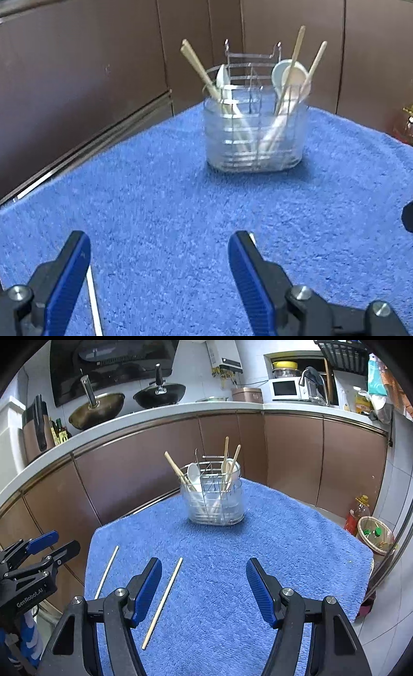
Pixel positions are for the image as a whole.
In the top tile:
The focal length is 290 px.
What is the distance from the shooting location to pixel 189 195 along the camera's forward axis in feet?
1.25

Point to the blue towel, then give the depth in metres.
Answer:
(188, 220), 0.345 metres

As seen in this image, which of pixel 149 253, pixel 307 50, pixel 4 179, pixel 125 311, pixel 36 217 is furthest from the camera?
pixel 307 50

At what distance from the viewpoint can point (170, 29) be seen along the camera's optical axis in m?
0.73

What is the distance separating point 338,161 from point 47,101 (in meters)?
0.51

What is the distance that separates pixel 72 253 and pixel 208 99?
304 millimetres

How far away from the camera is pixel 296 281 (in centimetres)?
27.0

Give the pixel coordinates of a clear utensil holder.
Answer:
(255, 132)

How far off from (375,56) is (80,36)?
105.7cm

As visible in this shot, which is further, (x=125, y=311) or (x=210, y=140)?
(x=210, y=140)

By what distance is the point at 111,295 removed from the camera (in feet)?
0.84

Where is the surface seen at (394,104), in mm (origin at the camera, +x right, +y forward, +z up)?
(802, 1013, 250)

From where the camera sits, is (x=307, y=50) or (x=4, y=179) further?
(x=307, y=50)

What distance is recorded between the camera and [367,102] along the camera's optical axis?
107.6 cm

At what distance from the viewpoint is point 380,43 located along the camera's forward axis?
2.998 ft

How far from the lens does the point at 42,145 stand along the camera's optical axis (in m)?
0.47

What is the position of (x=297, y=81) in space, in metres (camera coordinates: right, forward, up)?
(0.122, 0.353, 0.110)

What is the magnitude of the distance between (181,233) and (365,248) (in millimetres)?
219

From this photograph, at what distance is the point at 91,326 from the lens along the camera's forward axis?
225mm
